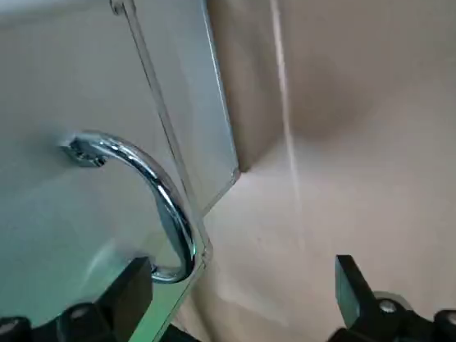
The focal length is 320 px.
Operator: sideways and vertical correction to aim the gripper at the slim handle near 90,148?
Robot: Left by 4.0 inches and up by 1.9 inches.
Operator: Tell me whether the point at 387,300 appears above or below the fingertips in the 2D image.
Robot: Below.
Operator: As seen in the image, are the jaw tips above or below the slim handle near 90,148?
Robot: Below.
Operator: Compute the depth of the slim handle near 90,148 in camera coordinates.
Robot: Around 7.9 inches.
